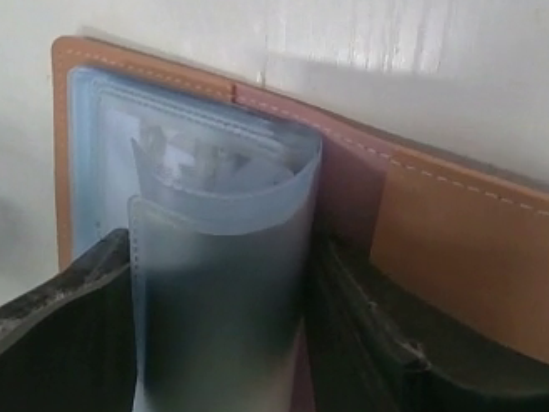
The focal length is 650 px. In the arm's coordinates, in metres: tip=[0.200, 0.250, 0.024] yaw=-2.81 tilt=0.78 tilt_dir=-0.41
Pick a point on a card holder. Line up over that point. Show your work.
Card holder: pixel (234, 244)
Going straight down, the gripper lands at: (266, 222)
Offset right in the image ≈ 0.020 m (measured parallel to the ground, though from here the point appears left of the landing spot)
Offset up in the image ≈ 0.018 m (measured parallel to the ground, though from here the point appears below the landing spot)
Image right, in the arm's axes = (cos(yaw), sin(yaw)) = (cos(-2.81), sin(-2.81)) = (-0.946, -0.326)
Image up, in the arm's axes = (-sin(yaw), cos(yaw)) = (0.326, -0.946)
Move = offset right × image right + offset up × image up = 0.020 × (-0.946, -0.326) + 0.018 × (0.326, -0.946) = (-0.013, -0.024) m
New position = tip + move = (0.200, 0.250) + (-0.013, -0.024) = (0.187, 0.226) m
Length of the move = √((-0.013)² + (-0.024)²) = 0.027 m
Lined up already (within 0.02 m)? 0.027 ≥ 0.02, so no
